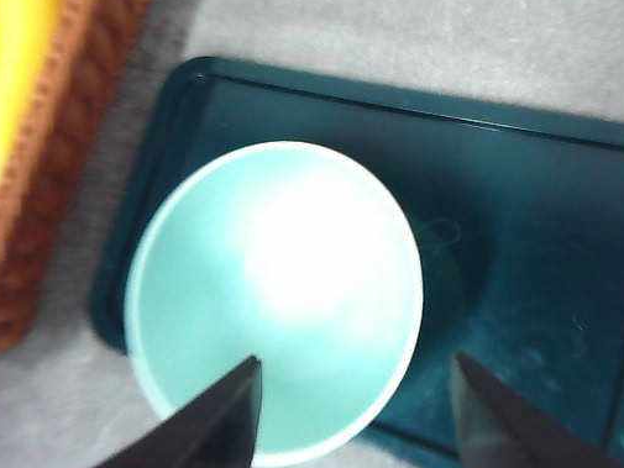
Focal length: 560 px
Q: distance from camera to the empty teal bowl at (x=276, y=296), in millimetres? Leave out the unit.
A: 270
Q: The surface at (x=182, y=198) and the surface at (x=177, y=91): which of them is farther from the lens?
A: surface at (x=177, y=91)
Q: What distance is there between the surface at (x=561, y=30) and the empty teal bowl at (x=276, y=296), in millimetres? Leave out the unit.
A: 181
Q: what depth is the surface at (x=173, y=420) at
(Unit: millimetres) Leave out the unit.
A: 94
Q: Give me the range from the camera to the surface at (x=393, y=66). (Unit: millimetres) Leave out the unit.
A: 275
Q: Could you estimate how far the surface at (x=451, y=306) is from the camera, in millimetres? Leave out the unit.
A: 242
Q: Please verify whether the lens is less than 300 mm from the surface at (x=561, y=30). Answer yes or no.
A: yes
